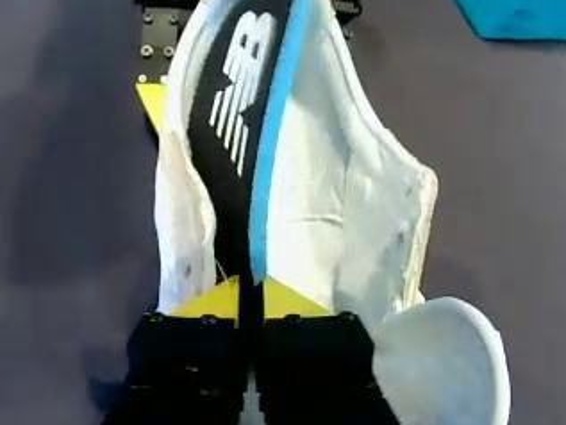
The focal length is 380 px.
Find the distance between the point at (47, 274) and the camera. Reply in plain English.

The distance from the camera to the point at (47, 274) is 184 millimeters.

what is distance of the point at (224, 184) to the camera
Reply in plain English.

Looking through the camera, the point at (224, 184) is about 116 millimeters away.

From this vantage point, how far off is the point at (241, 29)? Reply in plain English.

The estimated depth of the point at (241, 29) from the camera is 119 millimeters.

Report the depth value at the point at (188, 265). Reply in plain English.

The photo places the point at (188, 265) at a depth of 120 millimeters.

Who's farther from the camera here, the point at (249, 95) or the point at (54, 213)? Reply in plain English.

Out of the point at (249, 95) and the point at (54, 213), the one further from the camera is the point at (54, 213).

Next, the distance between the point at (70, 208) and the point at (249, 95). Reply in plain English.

From the point at (70, 208) to the point at (249, 95) it is 147 millimeters.

